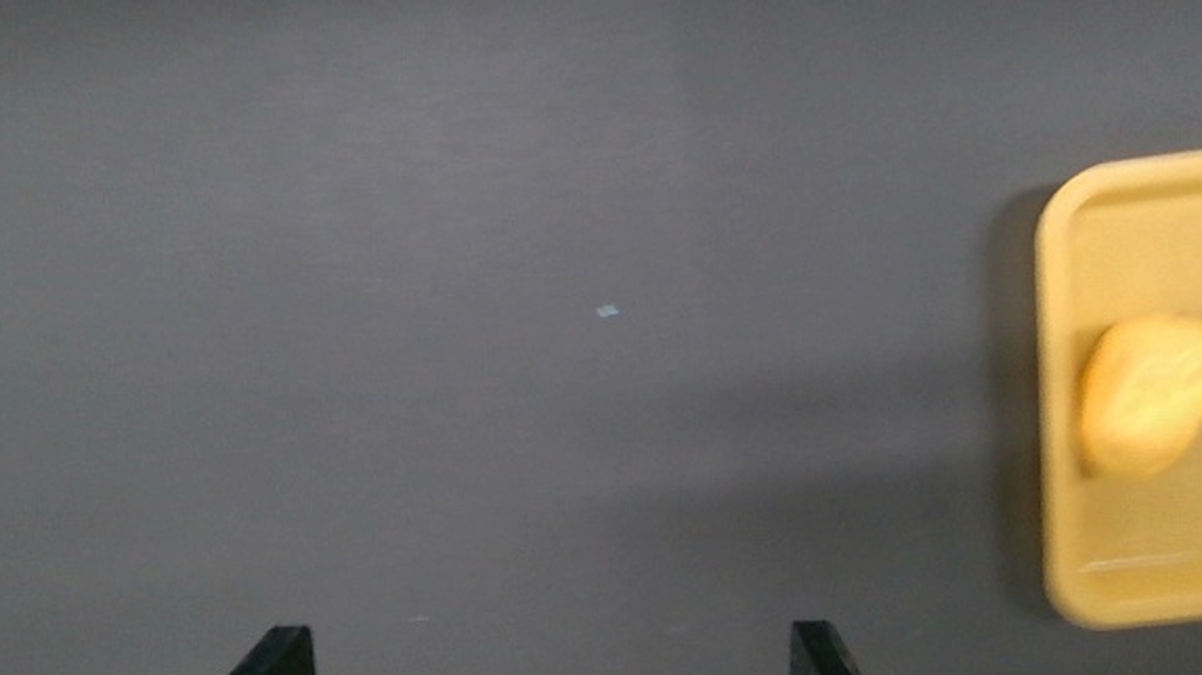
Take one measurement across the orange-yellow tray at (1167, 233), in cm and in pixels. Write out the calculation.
True size: about 26.3 cm
Edge pixels: (1153, 158), (1153, 621)
Apparent size = 621 - 158 = 463 px
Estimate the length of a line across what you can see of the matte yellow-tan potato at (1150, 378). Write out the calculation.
True size: about 8.6 cm
Edge pixels: (1150, 315), (1150, 474)
Apparent size = 474 - 315 = 159 px
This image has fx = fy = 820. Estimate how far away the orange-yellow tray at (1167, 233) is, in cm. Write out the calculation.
Distance from the camera = focal length * true size / apparent size = 820 * 26.3 / 463 = 46.6 cm
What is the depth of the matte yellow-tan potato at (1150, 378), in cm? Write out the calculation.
Distance from the camera = focal length * true size / apparent size = 820 * 8.6 / 159 = 44.4 cm
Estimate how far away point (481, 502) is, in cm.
49.0
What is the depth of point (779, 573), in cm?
49.4
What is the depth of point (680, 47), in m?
0.443
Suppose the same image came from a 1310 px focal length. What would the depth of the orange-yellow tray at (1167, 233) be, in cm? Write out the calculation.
Distance from the camera = focal length * true size / apparent size = 1310 * 26.3 / 463 = 74.4 cm
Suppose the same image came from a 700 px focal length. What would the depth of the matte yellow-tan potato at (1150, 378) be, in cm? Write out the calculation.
Distance from the camera = focal length * true size / apparent size = 700 * 8.6 / 159 = 37.9 cm
